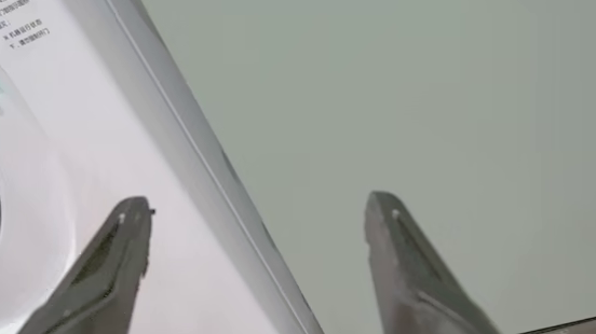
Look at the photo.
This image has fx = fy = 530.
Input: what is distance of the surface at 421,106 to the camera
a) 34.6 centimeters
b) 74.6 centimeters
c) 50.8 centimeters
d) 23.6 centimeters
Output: a) 34.6 centimeters
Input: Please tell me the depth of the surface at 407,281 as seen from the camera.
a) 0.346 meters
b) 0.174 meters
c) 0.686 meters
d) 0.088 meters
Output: d) 0.088 meters
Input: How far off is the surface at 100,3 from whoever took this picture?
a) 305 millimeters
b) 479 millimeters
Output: a) 305 millimeters
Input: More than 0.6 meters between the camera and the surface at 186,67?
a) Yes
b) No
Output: b) No
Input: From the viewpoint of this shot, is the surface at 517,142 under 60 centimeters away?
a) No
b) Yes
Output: b) Yes
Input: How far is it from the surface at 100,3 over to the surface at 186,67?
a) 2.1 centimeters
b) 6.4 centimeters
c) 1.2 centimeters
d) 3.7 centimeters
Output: b) 6.4 centimeters
